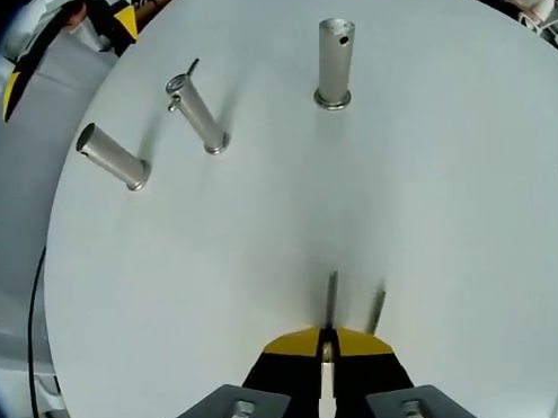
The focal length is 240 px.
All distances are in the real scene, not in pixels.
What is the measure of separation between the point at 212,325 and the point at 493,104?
292mm

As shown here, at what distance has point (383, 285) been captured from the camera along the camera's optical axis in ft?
0.385

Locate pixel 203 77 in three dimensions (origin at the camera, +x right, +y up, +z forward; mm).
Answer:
(-73, 121, 189)

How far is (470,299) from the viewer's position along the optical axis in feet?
0.341

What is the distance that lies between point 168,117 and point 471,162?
0.793 feet

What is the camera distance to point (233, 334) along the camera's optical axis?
12.2 centimetres

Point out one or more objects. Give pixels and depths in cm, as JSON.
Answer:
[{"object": "held cotter pin", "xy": [331, 301], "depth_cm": 12.0}]

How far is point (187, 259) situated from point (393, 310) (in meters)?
0.125

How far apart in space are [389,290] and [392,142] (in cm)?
9.5

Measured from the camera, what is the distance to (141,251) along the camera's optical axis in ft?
0.483

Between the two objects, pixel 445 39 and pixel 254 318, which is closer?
pixel 254 318

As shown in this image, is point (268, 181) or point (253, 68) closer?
point (268, 181)

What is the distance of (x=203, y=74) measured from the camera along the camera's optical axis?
0.191 meters

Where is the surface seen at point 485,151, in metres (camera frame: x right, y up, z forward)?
(0.155, 0.048, 0.129)

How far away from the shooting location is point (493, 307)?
0.098m

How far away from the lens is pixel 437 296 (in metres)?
0.109

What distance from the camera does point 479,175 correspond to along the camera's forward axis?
0.125 metres
